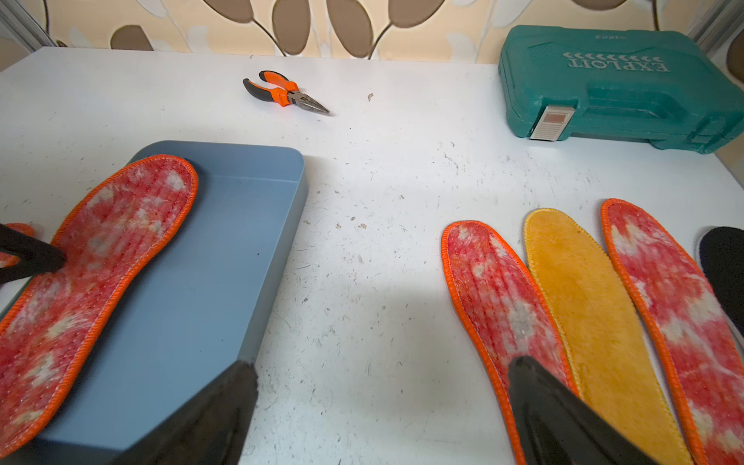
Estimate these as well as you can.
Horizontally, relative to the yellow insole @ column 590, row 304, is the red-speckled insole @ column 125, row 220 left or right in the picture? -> left
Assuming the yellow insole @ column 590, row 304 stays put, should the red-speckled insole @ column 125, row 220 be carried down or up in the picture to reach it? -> down
